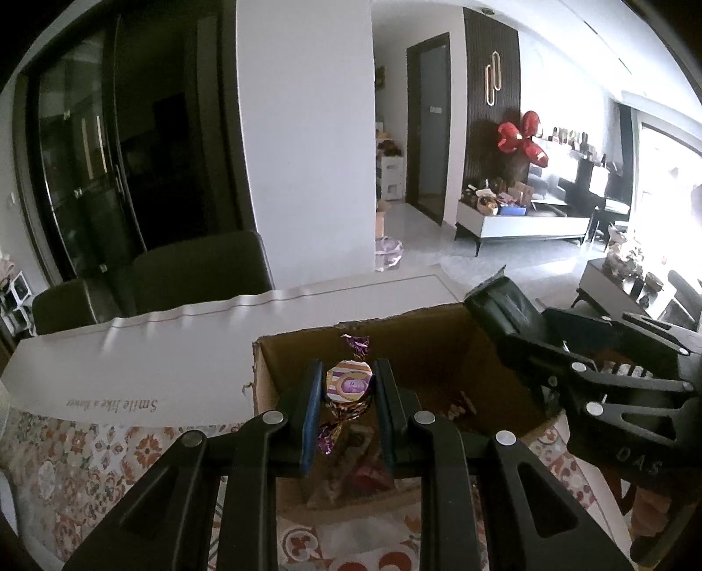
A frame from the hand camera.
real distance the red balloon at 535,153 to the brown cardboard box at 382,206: 1.498 meters
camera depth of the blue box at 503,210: 1.861 meters
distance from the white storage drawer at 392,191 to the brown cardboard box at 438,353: 3.348 meters
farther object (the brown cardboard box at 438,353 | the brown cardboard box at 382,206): the brown cardboard box at 382,206
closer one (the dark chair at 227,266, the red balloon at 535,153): the dark chair
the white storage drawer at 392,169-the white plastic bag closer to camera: the white plastic bag
